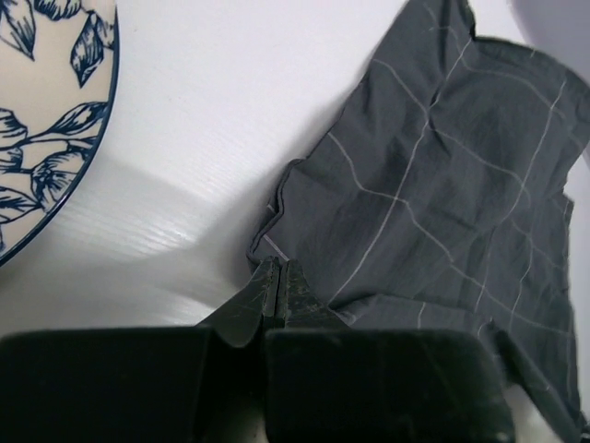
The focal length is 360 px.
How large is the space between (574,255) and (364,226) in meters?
0.529

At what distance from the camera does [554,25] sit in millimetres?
459

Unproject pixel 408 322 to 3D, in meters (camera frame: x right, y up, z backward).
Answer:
(0.080, -0.069, -0.259)

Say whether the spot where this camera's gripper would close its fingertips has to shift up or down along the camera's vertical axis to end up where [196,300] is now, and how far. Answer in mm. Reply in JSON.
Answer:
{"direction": "down", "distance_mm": 20}

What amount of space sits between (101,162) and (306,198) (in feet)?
0.360

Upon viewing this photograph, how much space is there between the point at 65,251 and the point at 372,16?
26.3 centimetres

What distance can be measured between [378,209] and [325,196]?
0.135 feet

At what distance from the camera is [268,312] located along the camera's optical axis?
0.297 feet

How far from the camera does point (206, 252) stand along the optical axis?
17.9 centimetres

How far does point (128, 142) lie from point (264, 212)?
0.077 metres

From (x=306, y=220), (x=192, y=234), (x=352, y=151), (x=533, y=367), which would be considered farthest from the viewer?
(x=533, y=367)

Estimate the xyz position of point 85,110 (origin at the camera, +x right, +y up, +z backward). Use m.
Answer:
(-0.077, 0.042, -0.130)

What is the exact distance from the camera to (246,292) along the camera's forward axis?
10.6 cm

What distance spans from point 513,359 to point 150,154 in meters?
0.383

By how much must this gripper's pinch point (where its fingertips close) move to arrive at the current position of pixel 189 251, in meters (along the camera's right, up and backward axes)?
(-0.046, 0.004, -0.024)

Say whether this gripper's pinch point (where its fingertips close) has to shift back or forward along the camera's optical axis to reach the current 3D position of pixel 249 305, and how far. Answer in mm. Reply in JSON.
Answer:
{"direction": "back", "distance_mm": 54}

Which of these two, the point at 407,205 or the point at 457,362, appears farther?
the point at 407,205

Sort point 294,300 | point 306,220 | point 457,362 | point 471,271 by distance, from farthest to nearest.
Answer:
1. point 471,271
2. point 306,220
3. point 294,300
4. point 457,362

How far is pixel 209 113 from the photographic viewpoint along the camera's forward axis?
18.3 cm

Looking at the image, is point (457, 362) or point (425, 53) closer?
point (457, 362)

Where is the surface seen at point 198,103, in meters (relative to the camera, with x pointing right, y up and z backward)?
(-0.050, 0.061, -0.180)

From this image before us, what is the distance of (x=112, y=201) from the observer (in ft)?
0.501

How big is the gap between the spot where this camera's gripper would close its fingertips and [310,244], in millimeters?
65

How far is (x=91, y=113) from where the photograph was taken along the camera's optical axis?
13.0 cm

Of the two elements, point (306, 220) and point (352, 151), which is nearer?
point (306, 220)

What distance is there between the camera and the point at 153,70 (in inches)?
6.54

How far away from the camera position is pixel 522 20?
1.530 ft
